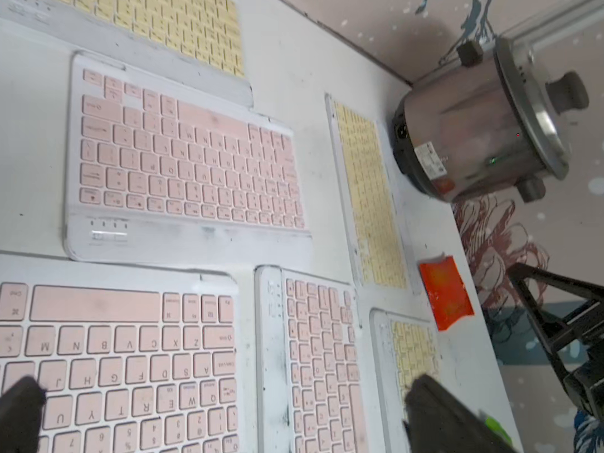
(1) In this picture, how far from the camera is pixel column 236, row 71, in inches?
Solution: Estimated at 14.9 inches.
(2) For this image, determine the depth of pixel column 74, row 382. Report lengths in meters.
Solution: 0.203 meters, roughly.
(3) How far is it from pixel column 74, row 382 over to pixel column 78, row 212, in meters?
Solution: Looks like 0.094 meters.
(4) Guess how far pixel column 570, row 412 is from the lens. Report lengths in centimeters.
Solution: 69.7 centimeters.
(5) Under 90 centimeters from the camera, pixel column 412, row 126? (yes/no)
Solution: yes
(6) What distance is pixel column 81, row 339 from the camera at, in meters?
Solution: I'd estimate 0.210 meters.
